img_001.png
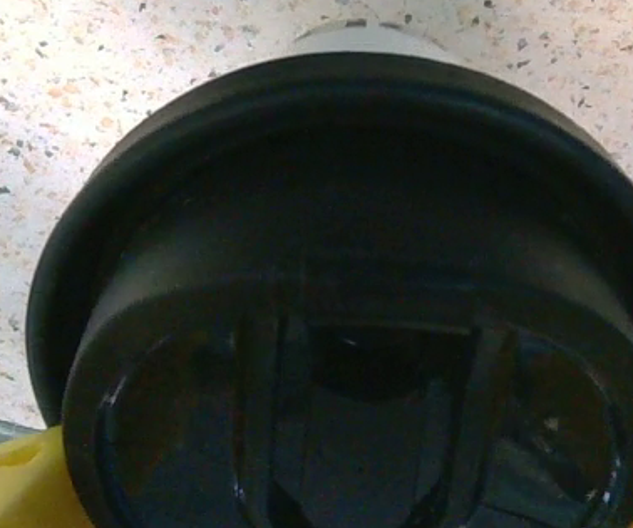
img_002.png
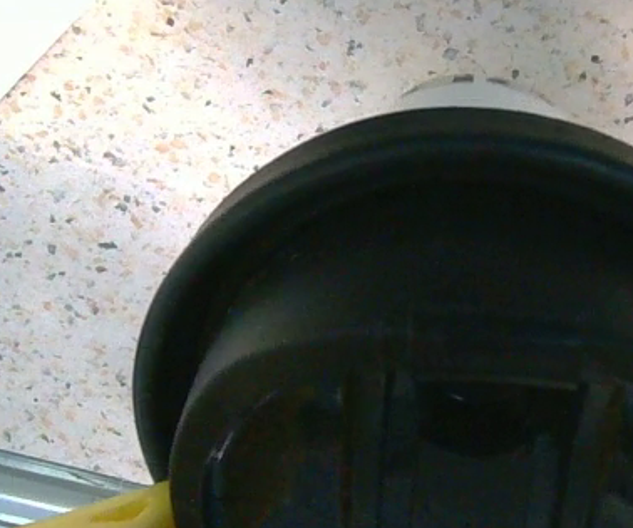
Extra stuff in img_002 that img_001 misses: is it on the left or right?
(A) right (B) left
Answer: B
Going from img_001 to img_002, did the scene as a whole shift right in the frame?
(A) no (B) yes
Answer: B
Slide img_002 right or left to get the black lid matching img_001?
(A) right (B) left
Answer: B
